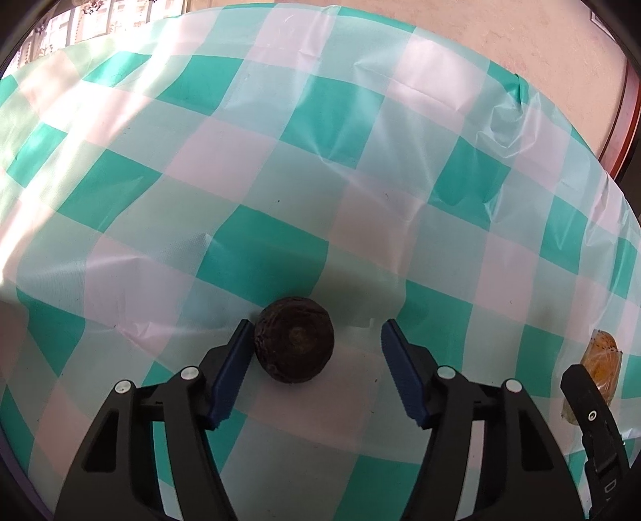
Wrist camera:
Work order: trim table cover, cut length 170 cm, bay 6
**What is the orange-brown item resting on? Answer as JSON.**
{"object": "orange-brown item", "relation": "on", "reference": "checked plastic tablecloth"}

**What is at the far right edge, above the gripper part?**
A shiny, orange-brown wrapped-looking item

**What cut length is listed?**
The listed cut length is 170 cm.

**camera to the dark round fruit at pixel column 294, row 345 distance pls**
0.098 m.

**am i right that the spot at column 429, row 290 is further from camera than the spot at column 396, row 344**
Yep.

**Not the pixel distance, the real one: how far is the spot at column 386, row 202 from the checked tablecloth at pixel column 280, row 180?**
0.072 m.

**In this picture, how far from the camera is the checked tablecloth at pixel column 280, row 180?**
0.148 m.

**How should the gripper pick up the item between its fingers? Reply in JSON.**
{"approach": "from above, one finger on each side", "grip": "close gently and evenly", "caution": "it is rounded and may roll, so centre it before closing"}

